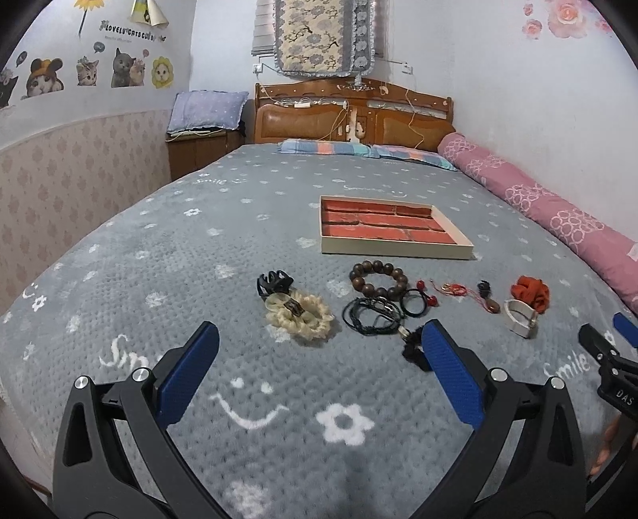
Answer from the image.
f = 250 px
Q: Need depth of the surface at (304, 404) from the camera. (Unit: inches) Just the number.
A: 8.1
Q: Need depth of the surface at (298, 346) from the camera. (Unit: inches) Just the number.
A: 10.8
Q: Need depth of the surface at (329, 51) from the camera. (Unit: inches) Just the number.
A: 62.1
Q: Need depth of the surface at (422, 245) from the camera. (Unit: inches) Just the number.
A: 17.7
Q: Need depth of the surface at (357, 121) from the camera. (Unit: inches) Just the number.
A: 71.9
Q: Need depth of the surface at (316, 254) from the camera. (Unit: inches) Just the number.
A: 18.0
